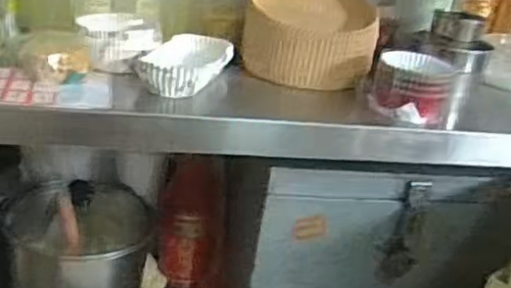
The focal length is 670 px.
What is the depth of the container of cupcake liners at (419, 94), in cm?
70.5
